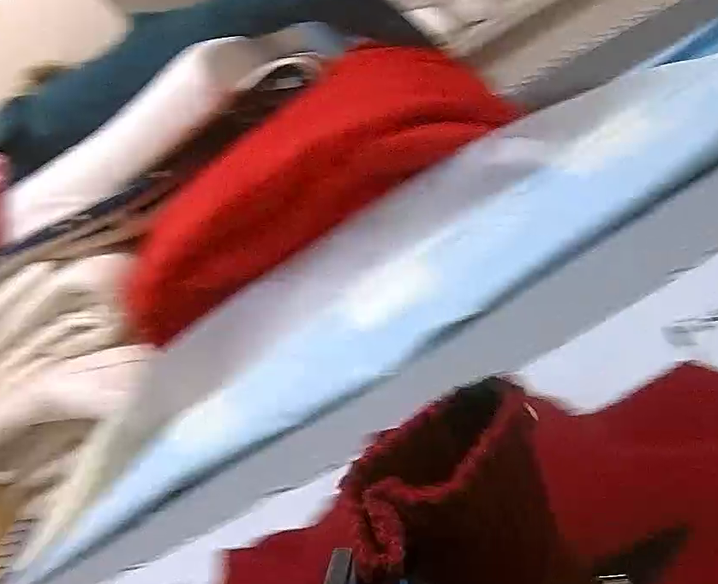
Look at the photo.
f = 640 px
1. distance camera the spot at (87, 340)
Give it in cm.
97.3 centimeters.
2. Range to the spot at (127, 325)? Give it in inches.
38.0 inches.
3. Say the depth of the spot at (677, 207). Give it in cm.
52.1 centimeters.
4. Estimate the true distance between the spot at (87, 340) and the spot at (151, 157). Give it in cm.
31.2 centimeters.
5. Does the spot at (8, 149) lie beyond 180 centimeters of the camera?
No.
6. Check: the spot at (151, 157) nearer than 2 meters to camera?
Yes.
